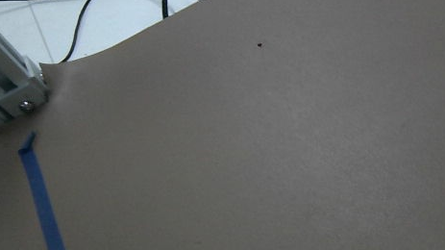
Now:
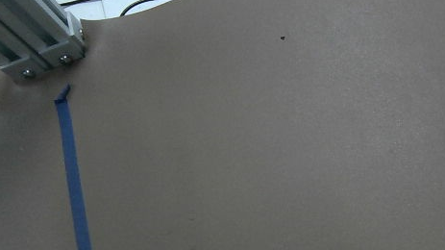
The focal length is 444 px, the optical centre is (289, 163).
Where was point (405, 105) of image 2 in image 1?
[403, 80]
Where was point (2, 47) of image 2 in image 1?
out of view
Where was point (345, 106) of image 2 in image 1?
[341, 93]
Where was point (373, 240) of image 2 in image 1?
[410, 217]
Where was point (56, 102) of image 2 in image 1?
[20, 152]
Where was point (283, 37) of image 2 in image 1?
[260, 45]
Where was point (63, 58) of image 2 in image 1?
[24, 104]
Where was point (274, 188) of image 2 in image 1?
[286, 188]
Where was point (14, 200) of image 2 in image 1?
out of view
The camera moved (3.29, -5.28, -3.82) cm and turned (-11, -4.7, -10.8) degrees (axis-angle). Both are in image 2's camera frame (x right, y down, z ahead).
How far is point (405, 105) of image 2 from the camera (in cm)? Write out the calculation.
Same point in image 1: (403, 80)
Lens distortion: small
With the camera's turn undone = (403, 80) rotated by (11, 4.7, 10.8) degrees = (473, 13)
Shift in y = 13 - 105 = -92 px
Pixels from centre = 13 - 163 = -150 px
Depth = (focal length * move down - pixels from centre * move ahead) / shift = (444 * (-5.28) - (-150) * (-3.82)) / (-92) = (-2344.32 - 573) / (-92) = -2917.32 / (-92) = 31.7 cm
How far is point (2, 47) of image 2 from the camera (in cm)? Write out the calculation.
Same point in image 1: out of view, so can't triangulate
Depth: about 33.6 cm
